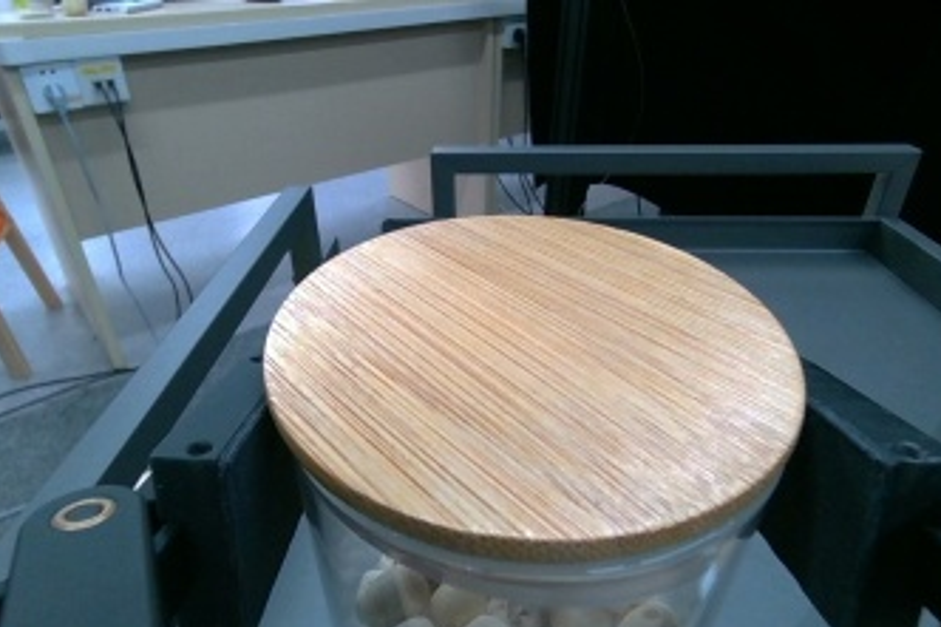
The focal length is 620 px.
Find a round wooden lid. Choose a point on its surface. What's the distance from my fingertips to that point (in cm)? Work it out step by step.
Where the fingertips would meet: pixel (514, 382), depth ≈ 11.4 cm
Round wooden lid: pixel (534, 381), depth ≈ 7.0 cm
Forward = object depth - fingertip depth = 7.0 - 11.4 = -4.4 cm
Right of the fingertips ≈ -0.1 cm
Down from the fingertips ≈ -0.3 cm
Straight-line distance = sqrt(forward^2 + right^2 + down^2) = sqrt((-4.4)^2 + (-0.1)^2 + (-0.3)^2) = 4.4 cm
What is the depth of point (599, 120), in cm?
143.1
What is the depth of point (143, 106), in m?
1.223
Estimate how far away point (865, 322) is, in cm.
26.3
